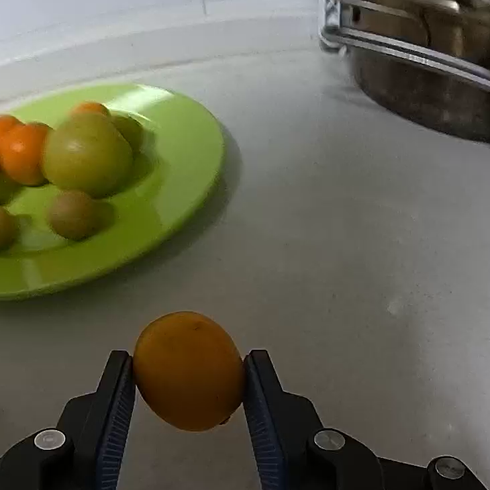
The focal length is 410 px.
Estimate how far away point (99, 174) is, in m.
0.218
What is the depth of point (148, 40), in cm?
37.1
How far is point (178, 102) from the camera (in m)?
0.285
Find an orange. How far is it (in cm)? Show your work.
Location: (187, 362)
Opposite edges: (161, 317), (216, 425)
Span in pixels = √((216 − 161)² + (425 − 317)²) = 121 px
True span ≈ 3.4 cm
Depth = focal length × true span ÷ span in pixels = 410 × 3.4 ÷ 121 = 11.5 cm
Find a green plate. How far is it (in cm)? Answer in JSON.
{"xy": [176, 168], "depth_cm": 23.9}
